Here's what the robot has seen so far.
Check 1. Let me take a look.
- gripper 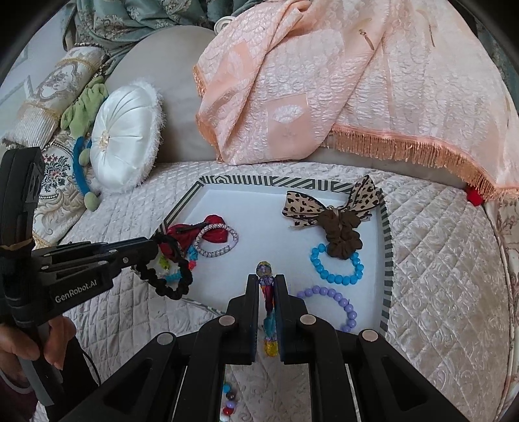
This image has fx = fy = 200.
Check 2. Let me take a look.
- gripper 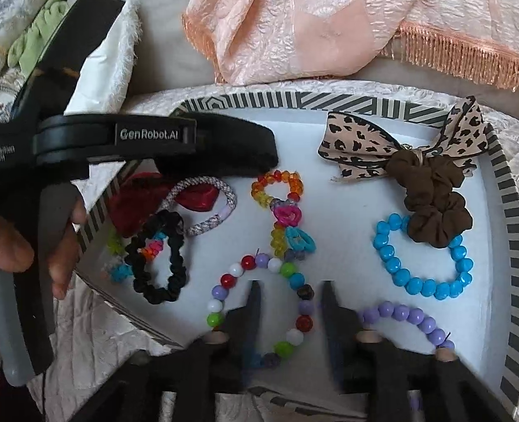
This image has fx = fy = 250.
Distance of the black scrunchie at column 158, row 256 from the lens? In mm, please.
I'd estimate 192 millimetres.

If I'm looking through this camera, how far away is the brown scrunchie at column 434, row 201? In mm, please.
Depth: 128 millimetres.

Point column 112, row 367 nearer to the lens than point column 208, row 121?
yes

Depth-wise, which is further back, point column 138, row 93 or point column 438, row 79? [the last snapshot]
Point column 138, row 93 is the farther one.

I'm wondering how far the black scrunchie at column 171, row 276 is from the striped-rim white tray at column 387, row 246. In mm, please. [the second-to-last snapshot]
About 286 millimetres apart.

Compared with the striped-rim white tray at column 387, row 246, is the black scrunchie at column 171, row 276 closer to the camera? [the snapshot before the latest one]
no

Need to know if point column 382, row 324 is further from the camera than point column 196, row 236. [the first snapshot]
no

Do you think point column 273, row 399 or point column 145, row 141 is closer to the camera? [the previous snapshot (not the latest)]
Pretty sure it's point column 273, row 399.

